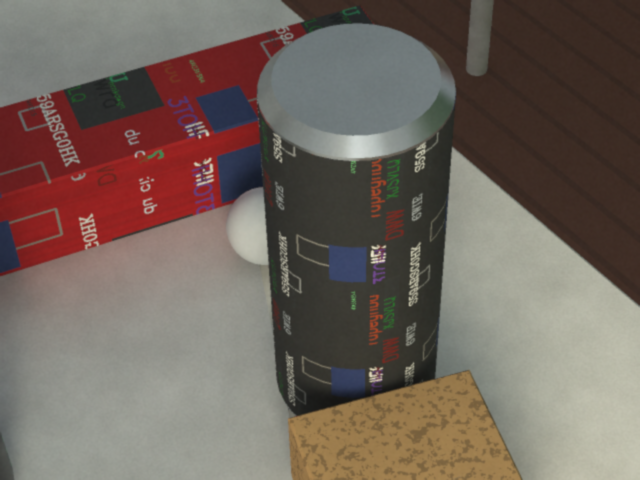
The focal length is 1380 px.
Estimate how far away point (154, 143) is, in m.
0.487
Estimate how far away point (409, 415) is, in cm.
41.4
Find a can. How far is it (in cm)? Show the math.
Pixel: (355, 210)
Edges: (266, 223), (446, 211)
Span in pixels = sqrt((446 - 266)**2 + (223 - 211)**2) = 180 px
True span ~ 5.1 cm
Depth = focal length * true span / span in pixels = 1380 * 5.1 / 180 = 39.1 cm
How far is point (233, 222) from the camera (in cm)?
48.5
